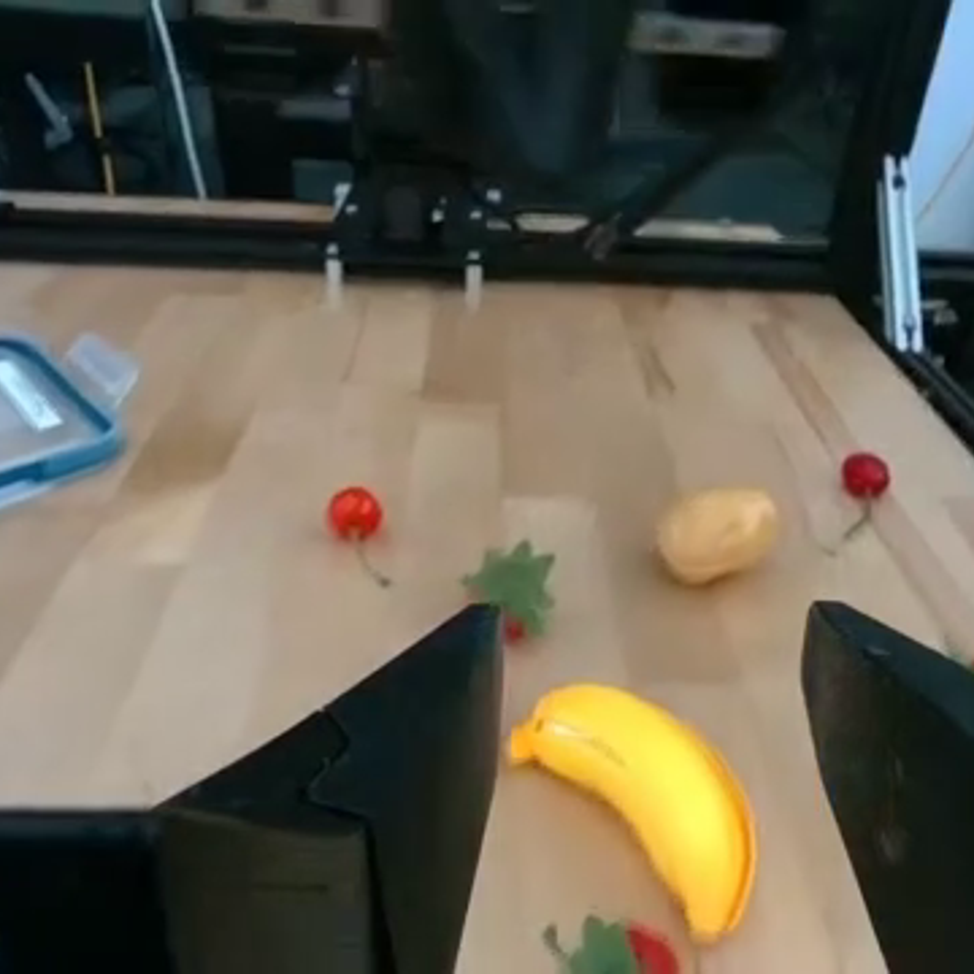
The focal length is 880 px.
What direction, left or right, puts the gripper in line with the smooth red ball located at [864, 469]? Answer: Right
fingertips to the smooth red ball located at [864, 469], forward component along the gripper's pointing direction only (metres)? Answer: About 0.348 m
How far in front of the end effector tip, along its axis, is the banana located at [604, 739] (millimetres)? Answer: About 143 mm
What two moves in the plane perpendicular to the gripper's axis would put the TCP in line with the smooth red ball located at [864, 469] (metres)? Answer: Right by 0.149 m; down by 0.090 m
